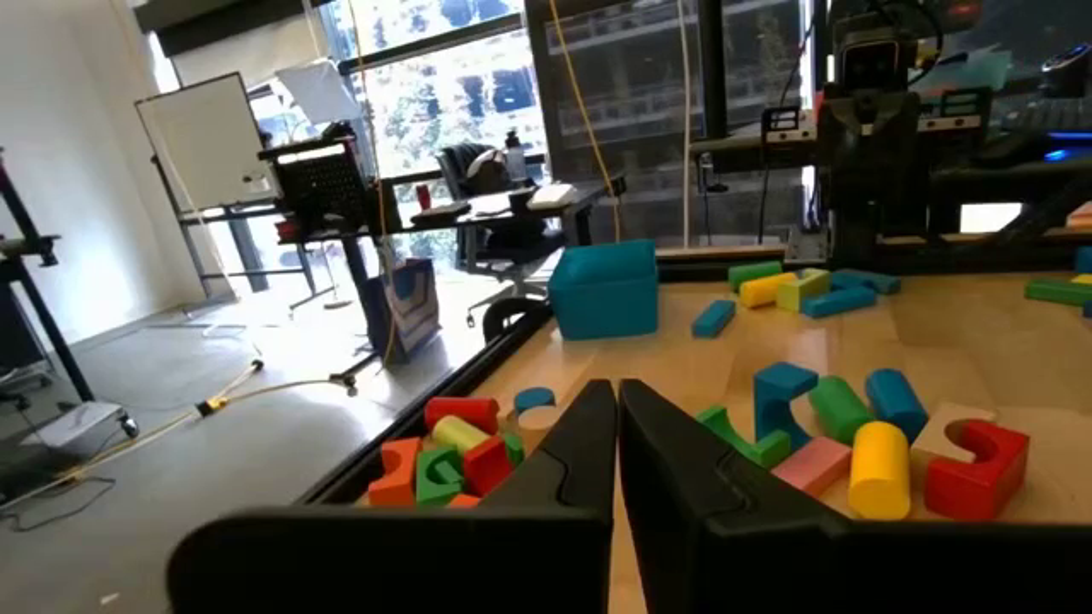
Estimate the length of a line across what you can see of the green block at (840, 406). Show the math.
True size ≈ 3.2 cm
Edges: (822, 425), (854, 393)
Apparent size = √((854 - 822)² + (425 - 393)²) = 45 px
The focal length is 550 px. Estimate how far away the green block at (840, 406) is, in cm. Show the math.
Depth = focal length × true size / apparent size = 550 × 3.2 / 45 = 39.1 cm
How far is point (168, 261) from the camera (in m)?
4.33
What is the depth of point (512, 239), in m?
3.12
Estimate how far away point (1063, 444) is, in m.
0.34
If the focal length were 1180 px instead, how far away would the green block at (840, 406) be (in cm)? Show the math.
Depth = focal length × true size / apparent size = 1180 × 3.2 / 45 = 83.9 cm
